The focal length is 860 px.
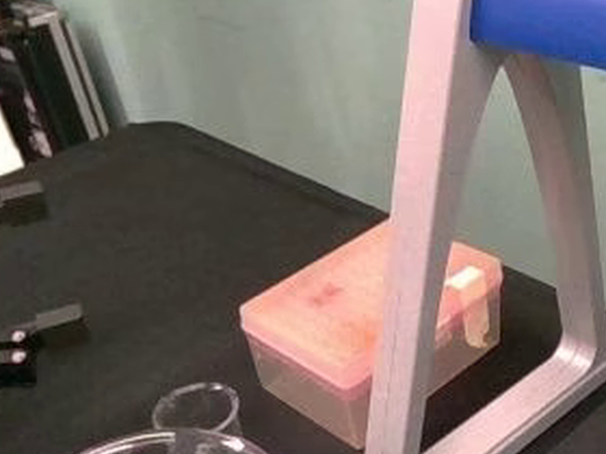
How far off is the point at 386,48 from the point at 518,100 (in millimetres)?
655

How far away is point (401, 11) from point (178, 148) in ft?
1.009

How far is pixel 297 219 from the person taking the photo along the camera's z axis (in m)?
0.624

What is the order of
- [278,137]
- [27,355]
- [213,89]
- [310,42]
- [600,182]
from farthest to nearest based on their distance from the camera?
[213,89] → [278,137] → [310,42] → [600,182] → [27,355]

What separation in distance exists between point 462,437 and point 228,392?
0.362ft

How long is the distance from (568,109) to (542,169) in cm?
3.4

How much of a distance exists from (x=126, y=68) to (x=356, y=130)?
2.104 ft

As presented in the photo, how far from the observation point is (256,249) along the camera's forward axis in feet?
1.956

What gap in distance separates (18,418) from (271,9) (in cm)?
75.9

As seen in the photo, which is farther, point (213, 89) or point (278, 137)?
point (213, 89)

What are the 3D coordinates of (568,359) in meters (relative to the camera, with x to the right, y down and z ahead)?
(0.135, 0.067, 0.418)

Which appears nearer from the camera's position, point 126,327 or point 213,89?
point 126,327

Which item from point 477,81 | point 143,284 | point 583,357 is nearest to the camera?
point 477,81

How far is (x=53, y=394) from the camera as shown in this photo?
1.621ft

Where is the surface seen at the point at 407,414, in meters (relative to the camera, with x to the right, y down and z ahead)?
(0.041, 0.073, 0.325)

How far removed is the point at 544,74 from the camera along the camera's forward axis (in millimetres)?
317

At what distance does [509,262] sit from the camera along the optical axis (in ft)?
3.076

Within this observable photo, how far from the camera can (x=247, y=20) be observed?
1187 millimetres

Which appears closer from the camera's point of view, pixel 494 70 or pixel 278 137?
pixel 494 70

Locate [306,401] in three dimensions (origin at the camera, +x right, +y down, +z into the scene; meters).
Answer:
(0.002, 0.088, 0.427)

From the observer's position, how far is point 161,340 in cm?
52.1

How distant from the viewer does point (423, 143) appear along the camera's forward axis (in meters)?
0.297

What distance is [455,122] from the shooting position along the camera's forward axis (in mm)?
292
